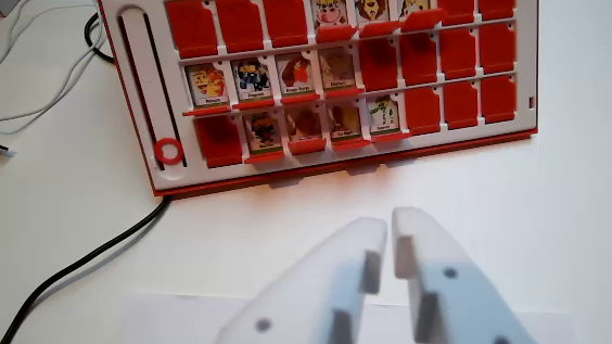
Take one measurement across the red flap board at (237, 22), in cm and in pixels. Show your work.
True size ≈ 2.7 cm
Opposite edges: (220, 26), (260, 19)
Size in pixels = √((260 - 220)² + (26 - 19)²) = 41 px
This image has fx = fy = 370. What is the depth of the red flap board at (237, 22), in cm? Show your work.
Depth = focal length × true size / size in pixels = 370 × 2.7 / 41 = 24.4 cm
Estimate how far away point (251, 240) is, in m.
0.27
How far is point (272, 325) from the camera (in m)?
0.07
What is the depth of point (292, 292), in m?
0.08
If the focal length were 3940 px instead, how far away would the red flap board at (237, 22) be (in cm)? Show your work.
Depth = focal length × true size / size in pixels = 3940 × 2.7 / 41 = 259.5 cm
